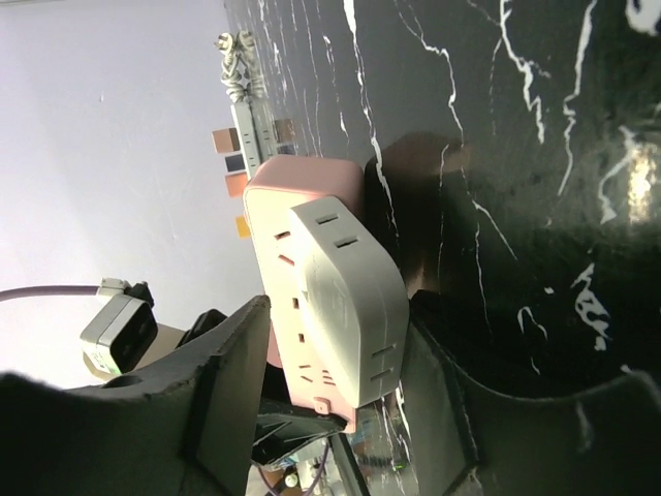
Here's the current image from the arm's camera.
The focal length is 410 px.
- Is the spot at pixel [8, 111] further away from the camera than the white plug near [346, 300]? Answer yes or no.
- yes
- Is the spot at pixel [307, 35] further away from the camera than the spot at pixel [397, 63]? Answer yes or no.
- yes
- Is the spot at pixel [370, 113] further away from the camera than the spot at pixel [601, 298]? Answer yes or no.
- yes
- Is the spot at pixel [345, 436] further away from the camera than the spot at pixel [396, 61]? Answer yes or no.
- yes
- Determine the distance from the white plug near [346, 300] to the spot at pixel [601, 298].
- 0.064 metres or so.
